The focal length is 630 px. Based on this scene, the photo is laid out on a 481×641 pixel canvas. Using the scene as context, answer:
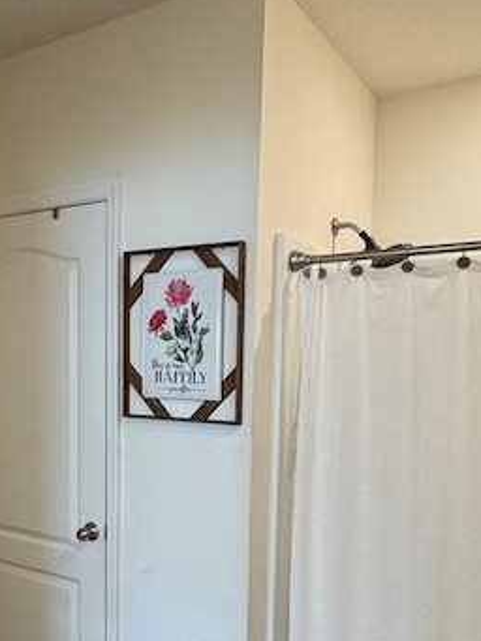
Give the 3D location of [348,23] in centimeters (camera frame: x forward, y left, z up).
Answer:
(225, -33, 91)

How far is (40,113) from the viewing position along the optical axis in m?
2.30

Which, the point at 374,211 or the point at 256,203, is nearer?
the point at 256,203

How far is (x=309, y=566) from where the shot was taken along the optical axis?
1875mm

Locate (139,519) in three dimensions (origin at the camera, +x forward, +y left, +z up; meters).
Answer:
(1.97, 0.34, -0.67)

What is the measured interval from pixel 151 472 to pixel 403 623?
89 centimetres

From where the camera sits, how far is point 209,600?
6.01 feet

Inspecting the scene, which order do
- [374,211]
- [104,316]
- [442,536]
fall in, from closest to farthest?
[442,536]
[104,316]
[374,211]

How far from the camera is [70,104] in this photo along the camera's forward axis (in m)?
2.24

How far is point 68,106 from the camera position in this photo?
7.35 feet

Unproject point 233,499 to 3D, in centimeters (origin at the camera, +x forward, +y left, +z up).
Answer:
(183, 2, -55)

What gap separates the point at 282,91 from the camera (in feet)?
6.58

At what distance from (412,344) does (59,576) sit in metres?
1.47

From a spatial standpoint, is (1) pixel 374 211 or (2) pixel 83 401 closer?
(2) pixel 83 401

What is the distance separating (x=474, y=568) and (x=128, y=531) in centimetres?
106

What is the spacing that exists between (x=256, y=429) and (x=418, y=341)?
0.52 meters

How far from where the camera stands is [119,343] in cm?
205

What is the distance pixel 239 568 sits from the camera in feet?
5.90

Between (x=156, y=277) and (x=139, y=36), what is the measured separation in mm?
746

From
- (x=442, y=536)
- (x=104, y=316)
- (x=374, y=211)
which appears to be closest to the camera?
(x=442, y=536)

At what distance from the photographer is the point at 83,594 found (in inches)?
82.6

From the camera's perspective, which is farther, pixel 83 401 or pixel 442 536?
pixel 83 401

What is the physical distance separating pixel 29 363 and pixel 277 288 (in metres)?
0.97
